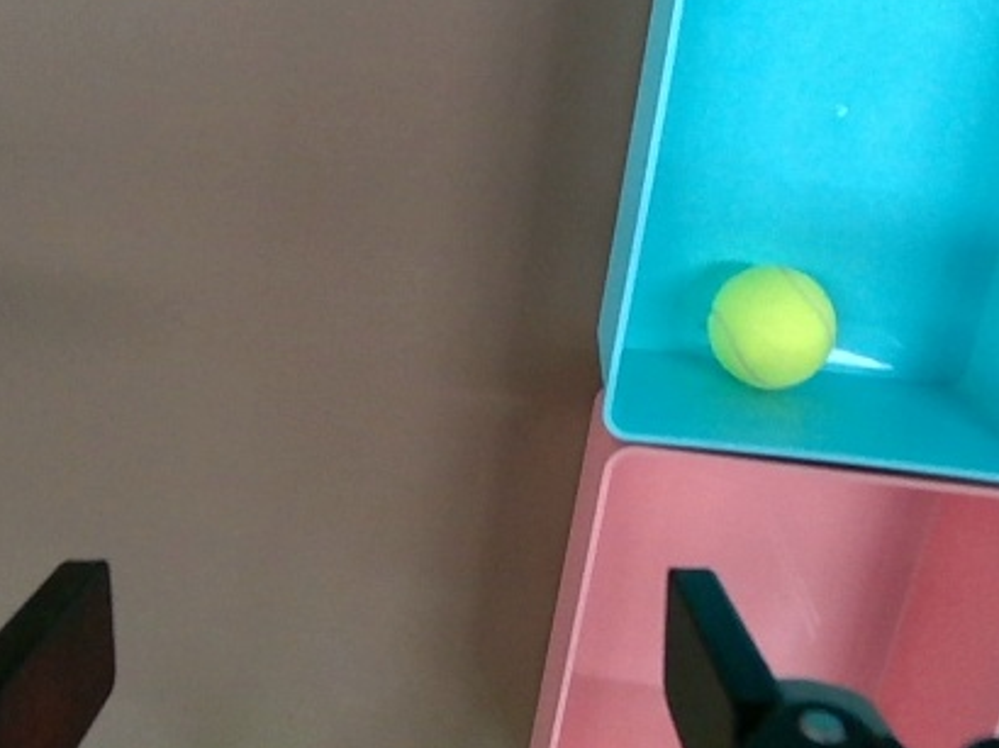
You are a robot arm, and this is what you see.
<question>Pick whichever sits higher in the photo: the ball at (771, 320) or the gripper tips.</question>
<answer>the ball at (771, 320)</answer>
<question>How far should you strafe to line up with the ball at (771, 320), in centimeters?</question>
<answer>17.7 cm to the right</answer>
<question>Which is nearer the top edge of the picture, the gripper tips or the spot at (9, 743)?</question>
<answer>the gripper tips</answer>
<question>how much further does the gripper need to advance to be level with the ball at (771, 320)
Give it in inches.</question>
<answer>12.8 in</answer>
